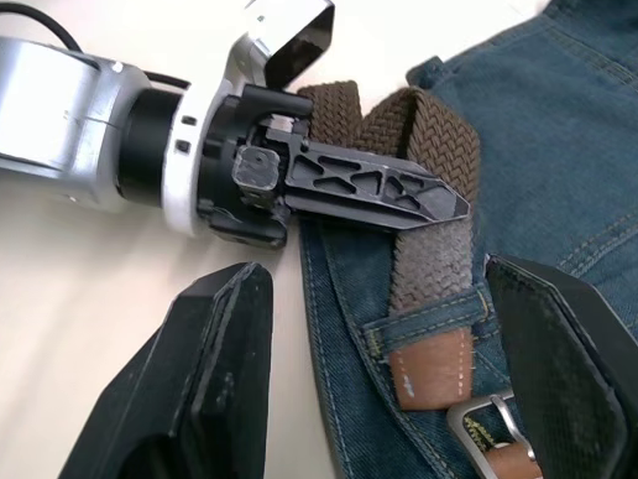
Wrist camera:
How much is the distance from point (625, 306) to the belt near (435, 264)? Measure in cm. 7.7
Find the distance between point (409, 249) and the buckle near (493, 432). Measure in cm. 7.3
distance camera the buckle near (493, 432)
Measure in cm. 15.7
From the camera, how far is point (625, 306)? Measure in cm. 18.2
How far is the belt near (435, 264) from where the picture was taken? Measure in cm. 18.8
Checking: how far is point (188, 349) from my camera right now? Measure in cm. 6.6
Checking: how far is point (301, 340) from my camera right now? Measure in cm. 19.3
